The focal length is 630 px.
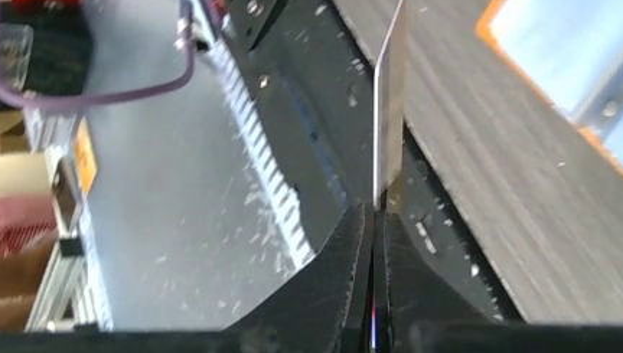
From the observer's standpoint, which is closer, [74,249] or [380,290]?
[380,290]

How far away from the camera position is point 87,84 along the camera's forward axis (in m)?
0.786

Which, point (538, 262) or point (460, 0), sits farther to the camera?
point (460, 0)

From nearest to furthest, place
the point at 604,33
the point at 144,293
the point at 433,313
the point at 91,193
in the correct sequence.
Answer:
the point at 433,313
the point at 604,33
the point at 144,293
the point at 91,193

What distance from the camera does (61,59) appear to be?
76.8 cm

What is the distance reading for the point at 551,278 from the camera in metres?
0.256

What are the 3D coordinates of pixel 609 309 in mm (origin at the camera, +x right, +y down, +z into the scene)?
(117, 52, 235)

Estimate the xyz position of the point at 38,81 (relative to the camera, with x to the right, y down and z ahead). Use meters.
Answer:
(-0.319, -0.113, 0.769)

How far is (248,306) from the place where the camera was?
0.461 metres

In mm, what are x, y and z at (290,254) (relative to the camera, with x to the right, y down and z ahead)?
(-12, 51, 418)

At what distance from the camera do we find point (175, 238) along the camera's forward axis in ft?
1.872

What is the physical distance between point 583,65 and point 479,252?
0.103 metres

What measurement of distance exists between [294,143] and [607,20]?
231 millimetres

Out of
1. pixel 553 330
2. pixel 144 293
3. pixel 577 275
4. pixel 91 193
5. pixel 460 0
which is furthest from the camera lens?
pixel 91 193

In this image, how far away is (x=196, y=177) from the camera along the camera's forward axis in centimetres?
53.5

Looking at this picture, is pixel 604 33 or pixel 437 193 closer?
pixel 604 33

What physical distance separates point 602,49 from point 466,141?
8.6 cm

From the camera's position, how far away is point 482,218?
28.7cm

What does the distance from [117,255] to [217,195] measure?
244 millimetres

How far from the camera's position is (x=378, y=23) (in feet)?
1.143

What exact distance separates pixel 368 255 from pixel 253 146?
35.6 cm

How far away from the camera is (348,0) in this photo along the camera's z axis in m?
0.373

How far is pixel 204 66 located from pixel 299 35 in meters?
0.137
